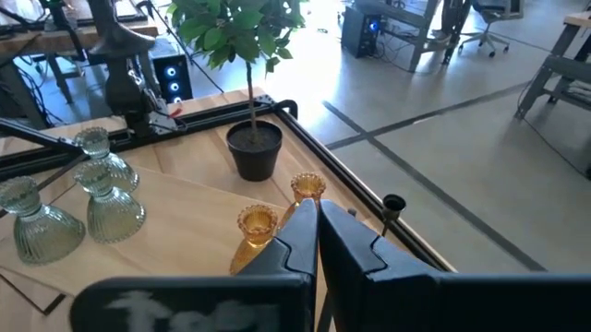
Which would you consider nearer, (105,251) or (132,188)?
(105,251)

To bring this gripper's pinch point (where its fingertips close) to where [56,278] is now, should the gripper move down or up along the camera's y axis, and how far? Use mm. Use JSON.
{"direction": "down", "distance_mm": 109}

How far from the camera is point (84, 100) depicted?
238.5 cm

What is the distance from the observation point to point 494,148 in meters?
2.327

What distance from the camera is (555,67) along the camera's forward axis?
7.715 ft

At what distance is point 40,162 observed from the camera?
2.228 ft

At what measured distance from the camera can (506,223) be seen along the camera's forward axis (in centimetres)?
174.9

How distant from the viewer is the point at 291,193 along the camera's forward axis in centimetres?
65.8

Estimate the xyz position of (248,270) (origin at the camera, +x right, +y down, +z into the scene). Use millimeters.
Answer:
(-9, 22, 62)

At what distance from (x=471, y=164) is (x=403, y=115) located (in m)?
0.718

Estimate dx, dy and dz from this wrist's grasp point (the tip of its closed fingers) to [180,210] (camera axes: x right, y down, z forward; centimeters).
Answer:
(-16.7, 4.5, 30.7)

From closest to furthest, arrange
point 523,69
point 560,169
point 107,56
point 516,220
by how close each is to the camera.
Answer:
point 107,56 → point 516,220 → point 560,169 → point 523,69

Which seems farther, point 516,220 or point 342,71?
point 342,71

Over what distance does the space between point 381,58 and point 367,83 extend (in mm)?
742

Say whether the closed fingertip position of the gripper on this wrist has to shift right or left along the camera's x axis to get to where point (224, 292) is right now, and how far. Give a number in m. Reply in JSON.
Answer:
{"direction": "left", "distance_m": 0.018}

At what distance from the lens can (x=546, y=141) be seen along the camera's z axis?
2422mm

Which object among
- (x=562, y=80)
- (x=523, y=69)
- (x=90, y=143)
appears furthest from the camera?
(x=523, y=69)

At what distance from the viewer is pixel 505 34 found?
14.193 feet

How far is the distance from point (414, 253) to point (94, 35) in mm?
1614

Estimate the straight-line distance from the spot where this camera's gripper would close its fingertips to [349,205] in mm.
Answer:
544

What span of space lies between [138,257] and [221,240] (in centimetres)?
9.8

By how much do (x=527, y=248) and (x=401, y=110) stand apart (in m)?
1.469

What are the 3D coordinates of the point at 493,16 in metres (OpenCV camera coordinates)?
(2.389, -1.778, 3.586)

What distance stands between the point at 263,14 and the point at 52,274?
0.428m

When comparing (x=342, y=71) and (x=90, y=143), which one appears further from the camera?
(x=342, y=71)

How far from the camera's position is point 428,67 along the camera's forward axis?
346.9 centimetres

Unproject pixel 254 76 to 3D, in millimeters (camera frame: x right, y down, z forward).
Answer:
(-415, -920, 3151)
